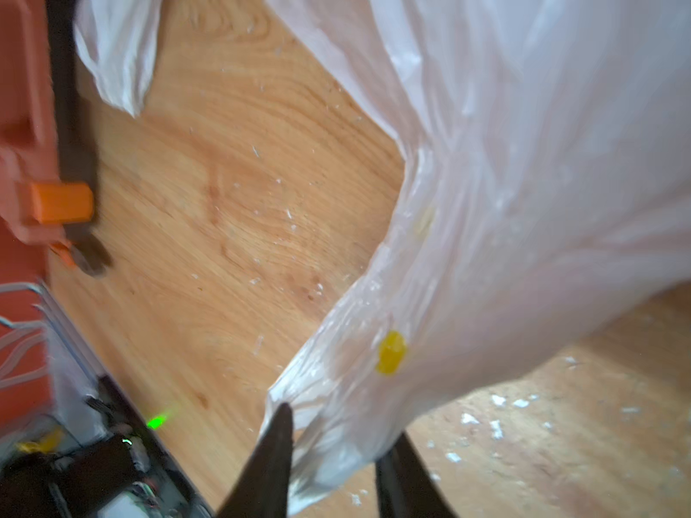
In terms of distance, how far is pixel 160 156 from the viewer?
8.54 inches

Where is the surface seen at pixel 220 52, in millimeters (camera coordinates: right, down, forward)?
(-73, -113, 165)

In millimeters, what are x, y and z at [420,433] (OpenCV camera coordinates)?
(37, 82, 149)

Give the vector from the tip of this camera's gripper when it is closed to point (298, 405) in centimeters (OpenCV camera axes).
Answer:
(-2.6, 3.3, 7.9)

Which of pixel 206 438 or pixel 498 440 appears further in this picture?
pixel 206 438

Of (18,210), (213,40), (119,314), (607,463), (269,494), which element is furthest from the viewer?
(119,314)

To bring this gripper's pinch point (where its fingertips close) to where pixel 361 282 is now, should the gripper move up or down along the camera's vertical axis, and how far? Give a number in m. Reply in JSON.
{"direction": "up", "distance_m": 0.038}

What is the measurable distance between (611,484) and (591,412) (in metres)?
0.03

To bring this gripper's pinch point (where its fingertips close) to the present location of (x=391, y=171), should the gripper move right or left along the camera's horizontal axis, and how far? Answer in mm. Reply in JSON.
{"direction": "right", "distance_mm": 23}

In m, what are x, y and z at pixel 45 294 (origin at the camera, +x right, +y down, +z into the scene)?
(-0.480, 0.053, 0.446)

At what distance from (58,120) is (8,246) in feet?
1.02

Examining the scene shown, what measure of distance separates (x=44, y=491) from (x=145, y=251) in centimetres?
24.0

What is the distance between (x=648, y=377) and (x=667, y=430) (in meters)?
0.02

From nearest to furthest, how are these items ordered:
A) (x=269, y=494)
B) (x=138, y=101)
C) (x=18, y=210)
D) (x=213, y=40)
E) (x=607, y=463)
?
1. (x=269, y=494)
2. (x=607, y=463)
3. (x=213, y=40)
4. (x=138, y=101)
5. (x=18, y=210)

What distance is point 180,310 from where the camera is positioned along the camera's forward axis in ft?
0.81

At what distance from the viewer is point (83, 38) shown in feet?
0.71

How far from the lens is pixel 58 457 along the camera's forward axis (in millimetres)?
295

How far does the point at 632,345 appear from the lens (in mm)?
101

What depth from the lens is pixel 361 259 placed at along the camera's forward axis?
14.6 cm

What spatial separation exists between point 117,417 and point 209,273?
27.5cm

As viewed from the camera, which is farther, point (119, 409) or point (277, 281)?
point (119, 409)

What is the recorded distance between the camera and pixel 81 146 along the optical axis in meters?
0.26

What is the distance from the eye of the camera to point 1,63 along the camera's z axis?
21.1 cm

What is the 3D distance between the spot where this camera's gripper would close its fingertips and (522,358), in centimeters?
7.6

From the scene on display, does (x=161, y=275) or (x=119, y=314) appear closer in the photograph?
(x=161, y=275)

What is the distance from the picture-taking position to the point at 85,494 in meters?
0.29

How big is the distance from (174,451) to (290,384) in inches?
8.93
